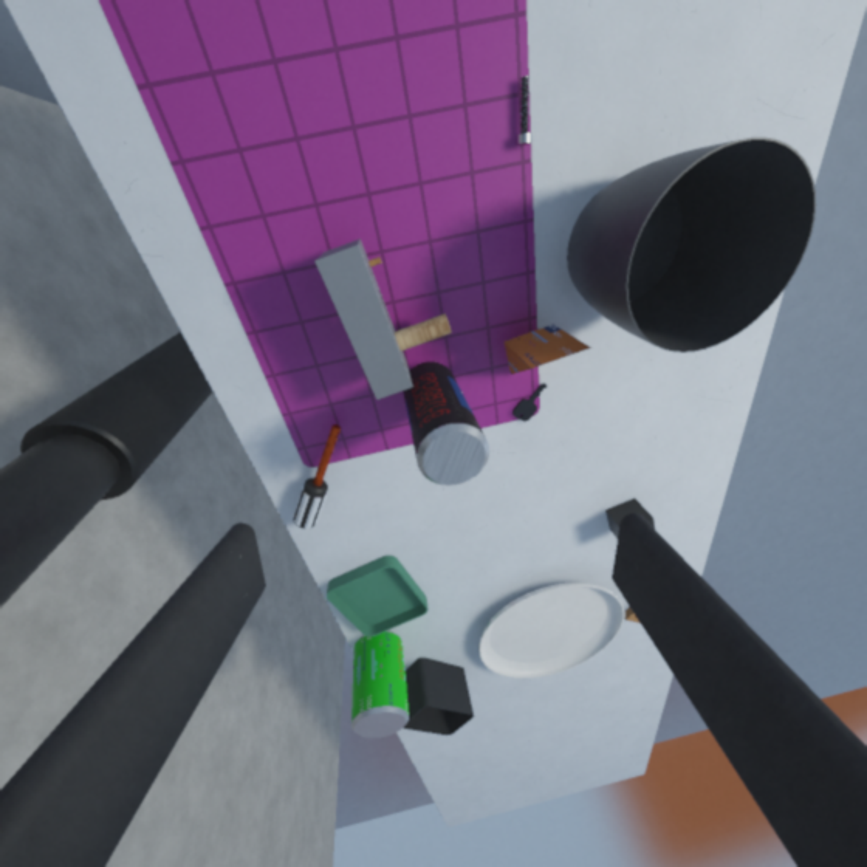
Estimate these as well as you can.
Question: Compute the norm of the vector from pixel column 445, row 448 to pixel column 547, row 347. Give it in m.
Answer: about 0.142 m

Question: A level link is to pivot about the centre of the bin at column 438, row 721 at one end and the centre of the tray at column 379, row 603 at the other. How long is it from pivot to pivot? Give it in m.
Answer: about 0.239 m

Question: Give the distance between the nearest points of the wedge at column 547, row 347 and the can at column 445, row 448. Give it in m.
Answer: about 0.057 m

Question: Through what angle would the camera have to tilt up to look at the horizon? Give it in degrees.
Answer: about 59°

